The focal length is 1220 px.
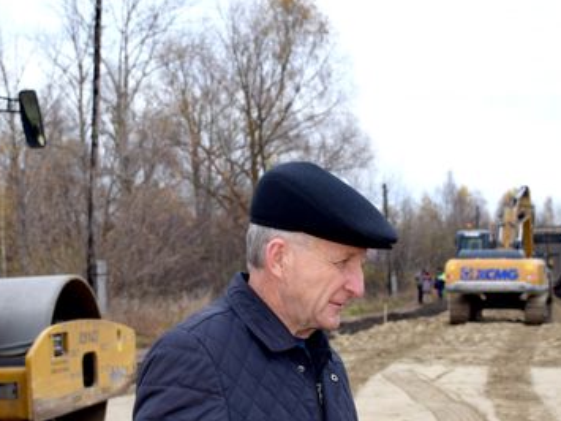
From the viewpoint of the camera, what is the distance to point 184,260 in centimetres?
3173

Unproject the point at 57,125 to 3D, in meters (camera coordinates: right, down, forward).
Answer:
(-6.19, -2.33, 34.46)

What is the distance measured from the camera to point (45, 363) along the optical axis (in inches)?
334

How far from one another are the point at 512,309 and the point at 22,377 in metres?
24.2

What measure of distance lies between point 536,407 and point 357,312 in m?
23.4

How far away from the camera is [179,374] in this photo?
241cm

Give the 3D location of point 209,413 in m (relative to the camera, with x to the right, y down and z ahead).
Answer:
(-0.14, 0.40, 2.36)

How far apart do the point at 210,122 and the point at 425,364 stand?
76.4 ft

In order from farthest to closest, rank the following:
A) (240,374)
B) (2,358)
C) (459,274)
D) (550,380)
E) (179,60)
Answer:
(179,60) > (459,274) > (550,380) > (2,358) > (240,374)

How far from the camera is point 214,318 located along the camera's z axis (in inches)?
99.5

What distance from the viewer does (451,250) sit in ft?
204

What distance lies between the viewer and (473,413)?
1259cm

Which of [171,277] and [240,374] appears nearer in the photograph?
[240,374]

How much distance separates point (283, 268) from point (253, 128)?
3745 cm

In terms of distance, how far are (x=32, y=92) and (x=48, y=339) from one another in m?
1.70

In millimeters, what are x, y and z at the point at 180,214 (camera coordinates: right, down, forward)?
(-2640, 115, 32642)

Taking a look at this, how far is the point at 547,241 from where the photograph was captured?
44151 mm

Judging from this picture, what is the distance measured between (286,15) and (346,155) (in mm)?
5111

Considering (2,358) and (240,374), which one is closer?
(240,374)

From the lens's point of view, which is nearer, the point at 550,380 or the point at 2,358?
the point at 2,358

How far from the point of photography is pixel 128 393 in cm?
1456

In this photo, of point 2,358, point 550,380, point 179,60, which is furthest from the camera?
point 179,60

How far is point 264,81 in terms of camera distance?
40424mm
